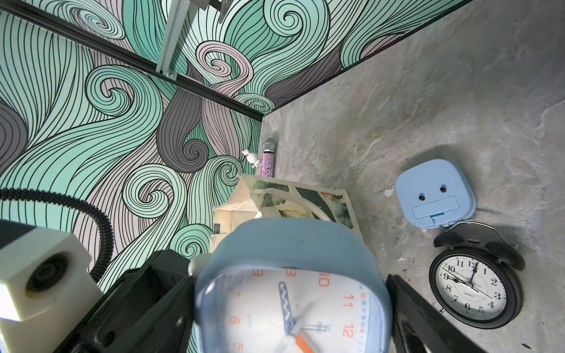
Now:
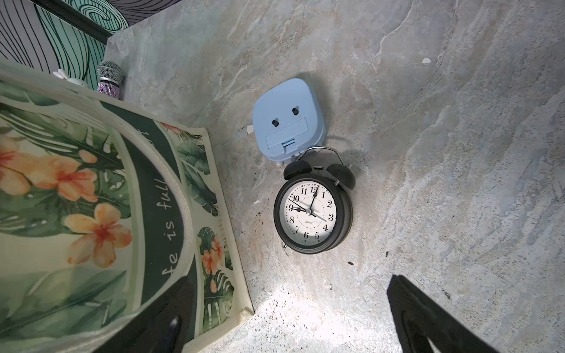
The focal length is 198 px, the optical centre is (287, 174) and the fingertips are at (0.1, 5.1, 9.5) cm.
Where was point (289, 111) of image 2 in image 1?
[437, 190]
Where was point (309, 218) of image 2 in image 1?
[469, 290]
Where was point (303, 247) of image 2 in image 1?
[466, 318]
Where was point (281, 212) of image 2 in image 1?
[437, 279]
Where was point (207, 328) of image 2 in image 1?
out of view
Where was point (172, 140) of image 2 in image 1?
[331, 206]
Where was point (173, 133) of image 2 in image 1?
[329, 199]
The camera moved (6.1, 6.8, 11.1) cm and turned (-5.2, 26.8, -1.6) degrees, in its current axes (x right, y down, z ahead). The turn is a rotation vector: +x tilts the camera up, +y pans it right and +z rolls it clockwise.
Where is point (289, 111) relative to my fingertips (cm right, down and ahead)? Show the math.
Same point in image 1: (437, 190)
Lens distortion: small, but non-square pixels can throw off triangulation
Estimated depth ≈ 25.7 cm
Right of the camera ≈ 0.3 cm
Down from the camera ≈ -7.6 cm
From the fingertips = (right, down, depth) − fingertips = (0.3, -7.6, 25.7) − (0.1, 5.1, 9.5) = (0.2, -12.7, 16.2) cm
Between the fingers? no
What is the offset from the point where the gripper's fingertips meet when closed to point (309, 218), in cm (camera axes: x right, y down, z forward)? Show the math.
Same point in image 1: (469, 290)
Lens distortion: small, but non-square pixels can throw off triangulation
Estimated depth ≈ 22.7 cm
Right of the camera ≈ 2.5 cm
Down from the camera ≈ 4.6 cm
From the fingertips = (right, down, depth) − fingertips = (2.5, 4.6, 22.7) − (0.1, 5.1, 9.5) = (2.4, -0.5, 13.2) cm
Between the fingers? no
